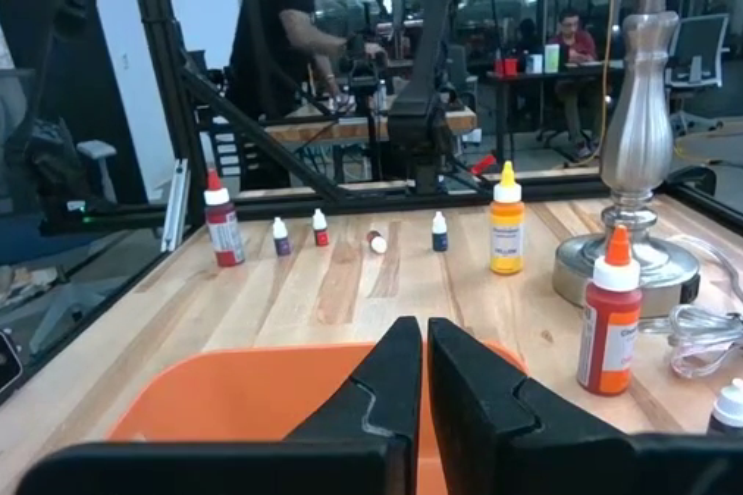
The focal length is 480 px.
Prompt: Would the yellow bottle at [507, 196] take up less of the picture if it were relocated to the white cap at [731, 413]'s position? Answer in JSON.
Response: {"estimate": "no"}

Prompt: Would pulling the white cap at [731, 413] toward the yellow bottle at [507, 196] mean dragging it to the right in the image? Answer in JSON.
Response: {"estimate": "no"}

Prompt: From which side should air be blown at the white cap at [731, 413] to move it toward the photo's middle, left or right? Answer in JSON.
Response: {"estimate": "right"}

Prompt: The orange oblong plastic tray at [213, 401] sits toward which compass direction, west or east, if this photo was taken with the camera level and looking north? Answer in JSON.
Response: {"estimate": "west"}

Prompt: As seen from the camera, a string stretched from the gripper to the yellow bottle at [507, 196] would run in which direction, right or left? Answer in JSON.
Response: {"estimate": "right"}

